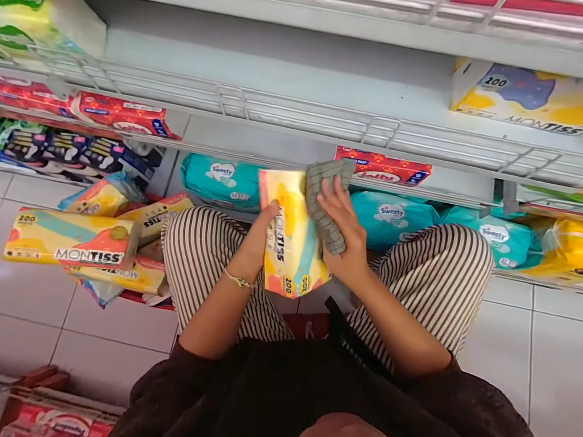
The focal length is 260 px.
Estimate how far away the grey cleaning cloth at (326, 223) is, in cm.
38.0
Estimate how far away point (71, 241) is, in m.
0.483
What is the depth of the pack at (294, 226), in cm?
38.6
